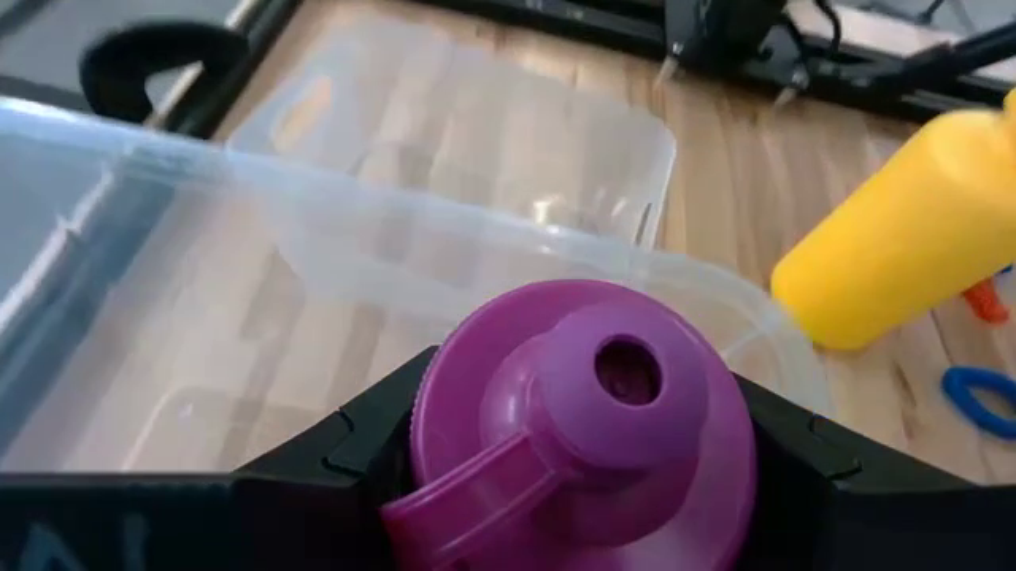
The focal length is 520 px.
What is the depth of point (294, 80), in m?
0.366
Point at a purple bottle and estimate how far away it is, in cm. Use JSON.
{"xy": [583, 444], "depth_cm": 5.6}
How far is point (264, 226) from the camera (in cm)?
30.1
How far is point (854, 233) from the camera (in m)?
0.268
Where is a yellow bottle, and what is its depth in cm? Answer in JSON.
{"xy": [915, 238], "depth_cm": 24.1}
